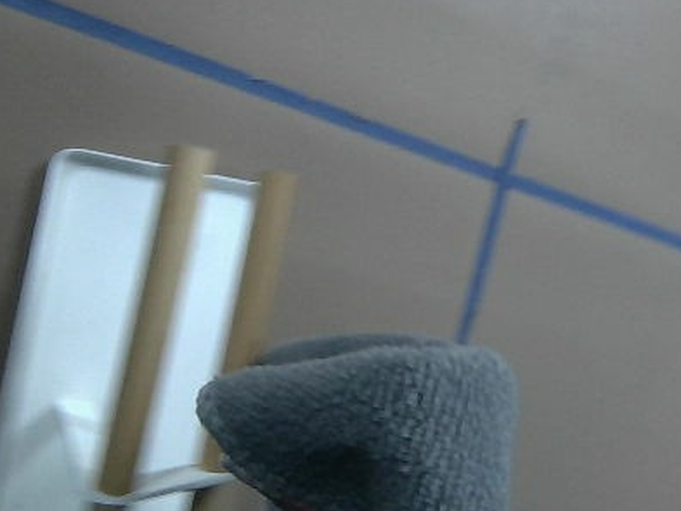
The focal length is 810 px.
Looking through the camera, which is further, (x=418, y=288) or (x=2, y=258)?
(x=418, y=288)

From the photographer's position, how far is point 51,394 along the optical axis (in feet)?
1.270

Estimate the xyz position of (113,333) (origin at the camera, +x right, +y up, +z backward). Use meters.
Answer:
(-0.108, -0.037, -0.397)

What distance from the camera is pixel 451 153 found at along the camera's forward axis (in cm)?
46.5

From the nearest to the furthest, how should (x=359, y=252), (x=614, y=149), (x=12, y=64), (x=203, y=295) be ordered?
(x=12, y=64) < (x=203, y=295) < (x=359, y=252) < (x=614, y=149)

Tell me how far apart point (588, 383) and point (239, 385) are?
0.391 m

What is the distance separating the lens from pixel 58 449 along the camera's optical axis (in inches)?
15.32

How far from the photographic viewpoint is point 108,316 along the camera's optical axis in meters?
0.396

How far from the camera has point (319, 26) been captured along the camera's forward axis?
432 mm

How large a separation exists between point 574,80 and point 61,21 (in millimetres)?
299

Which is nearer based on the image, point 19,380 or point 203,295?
point 19,380

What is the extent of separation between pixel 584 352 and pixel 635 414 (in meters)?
0.061

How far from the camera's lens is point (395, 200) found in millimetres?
452

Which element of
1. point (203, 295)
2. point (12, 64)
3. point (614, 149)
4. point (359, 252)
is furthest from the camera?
point (614, 149)

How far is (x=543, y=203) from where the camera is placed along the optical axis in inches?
19.29

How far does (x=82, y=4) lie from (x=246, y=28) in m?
0.079

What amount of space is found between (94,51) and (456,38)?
20.0 centimetres

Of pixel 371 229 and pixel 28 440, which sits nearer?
pixel 28 440

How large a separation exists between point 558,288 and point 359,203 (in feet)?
0.476

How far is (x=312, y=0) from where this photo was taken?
43.0cm

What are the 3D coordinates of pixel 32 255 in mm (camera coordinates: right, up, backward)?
(-142, 0, -383)

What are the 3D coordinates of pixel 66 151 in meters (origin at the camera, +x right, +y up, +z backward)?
(-0.127, 0.049, -0.384)

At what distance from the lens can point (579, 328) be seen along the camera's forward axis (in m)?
0.503
